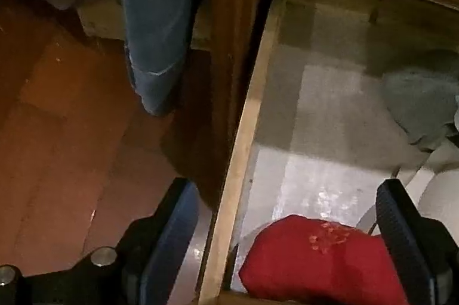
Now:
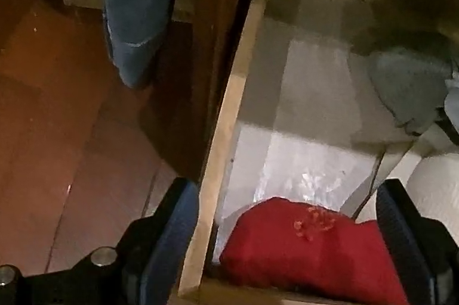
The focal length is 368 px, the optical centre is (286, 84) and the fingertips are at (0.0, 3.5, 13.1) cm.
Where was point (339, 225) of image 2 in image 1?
[353, 238]
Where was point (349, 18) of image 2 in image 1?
[361, 41]
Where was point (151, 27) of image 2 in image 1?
[171, 56]
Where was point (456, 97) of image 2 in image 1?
out of view
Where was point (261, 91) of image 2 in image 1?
[277, 114]
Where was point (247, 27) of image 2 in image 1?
[261, 54]
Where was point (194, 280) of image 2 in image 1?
[213, 292]
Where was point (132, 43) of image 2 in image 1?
[153, 72]
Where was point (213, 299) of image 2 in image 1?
out of view
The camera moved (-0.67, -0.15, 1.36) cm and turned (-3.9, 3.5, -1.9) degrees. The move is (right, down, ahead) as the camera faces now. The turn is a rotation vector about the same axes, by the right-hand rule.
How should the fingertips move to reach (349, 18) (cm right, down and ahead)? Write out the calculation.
Match in image 1: (361, 41)
Lens distortion: small
Corrected for the turn = (361, 41) rotated by (3.9, -3.5, 1.9) degrees = (340, 18)
Disparity in x = 340 - 349 = -9 px, too small to triangulate
Estimated depth ≈ 35.1 cm
Right of the camera ≈ 6.2 cm
Down from the camera ≈ -6.4 cm
Offset = (right, down, depth) - fingertips = (6.2, -6.4, 35.1) - (0.0, 3.5, 13.1) = (6.2, -9.9, 22.0) cm
Would the fingertips close on that exact spot? no
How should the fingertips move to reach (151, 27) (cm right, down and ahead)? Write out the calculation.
Match in image 1: (171, 56)
Lens distortion: small
Corrected for the turn = (171, 56) rotated by (3.9, -3.5, 1.9) degrees = (146, 25)
Disparity in x = 146 - 151 = -5 px, too small to triangulate
Estimated depth ≈ 27.1 cm
Right of the camera ≈ -10.5 cm
Down from the camera ≈ -4.4 cm
Offset = (right, down, depth) - fingertips = (-10.5, -4.4, 27.1) - (0.0, 3.5, 13.1) = (-10.5, -7.9, 14.0) cm
Would the fingertips close on that exact spot? no
